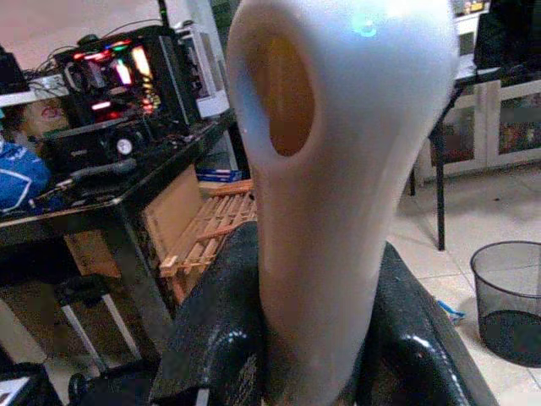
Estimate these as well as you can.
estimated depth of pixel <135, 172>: 107 cm
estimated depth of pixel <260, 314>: 6 cm
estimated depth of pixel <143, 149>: 123 cm
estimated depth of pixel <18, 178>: 104 cm
